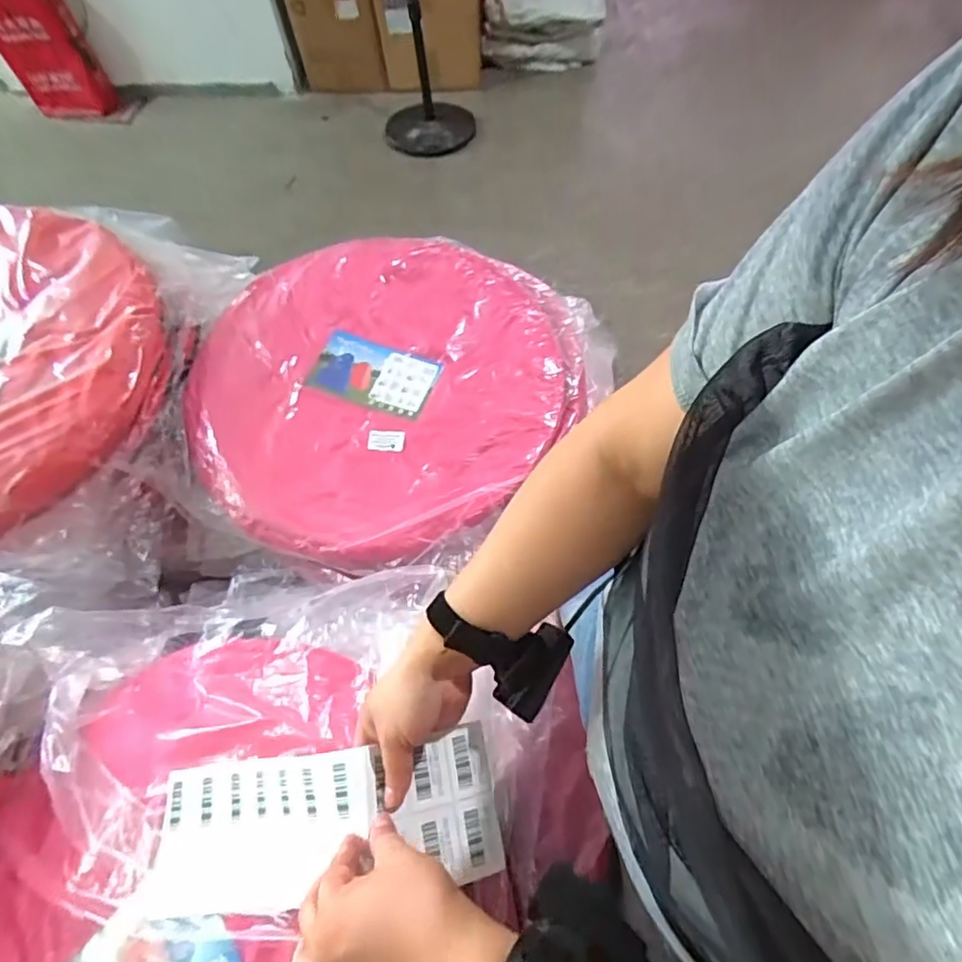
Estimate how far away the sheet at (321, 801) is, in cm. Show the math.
Edge pixels: (143, 883), (500, 828)
Real span ≈ 27.6 cm
Apparent span = sqrt((500 - 143)^2 + (883 - 828)^2) = 361 px
Focal length ≈ 580 px
Depth = focal length * real span / apparent span = 580 * 27.6 / 361 = 44.3 cm
